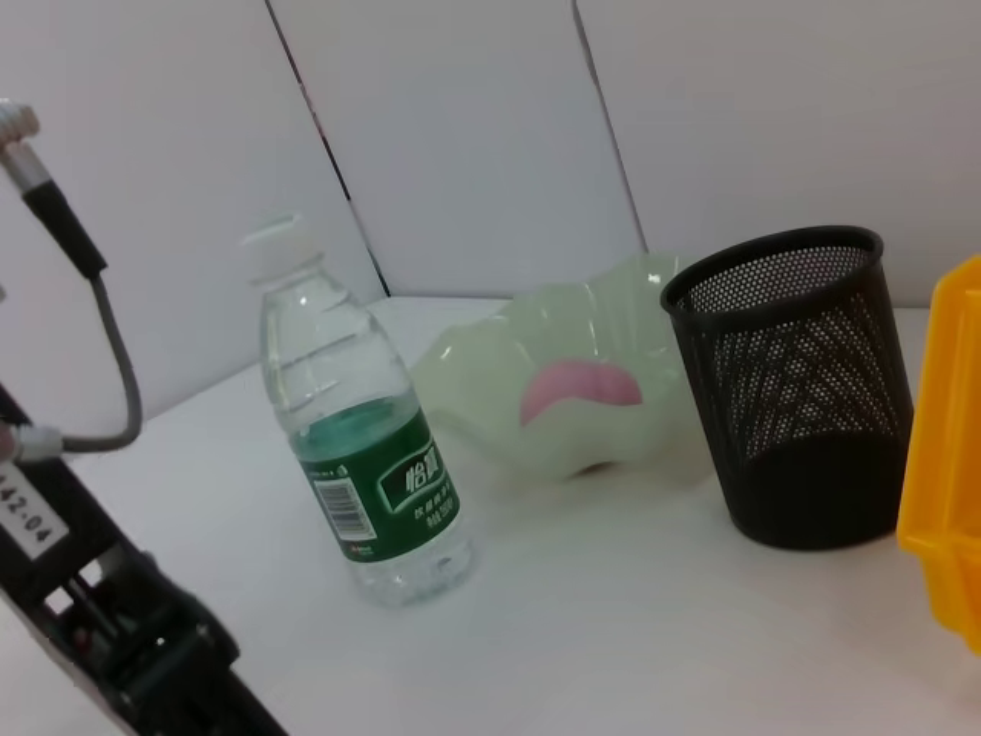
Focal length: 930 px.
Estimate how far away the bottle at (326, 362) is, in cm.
40.8
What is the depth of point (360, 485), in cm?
39.6
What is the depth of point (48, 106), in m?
0.80
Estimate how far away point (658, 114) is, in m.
0.61
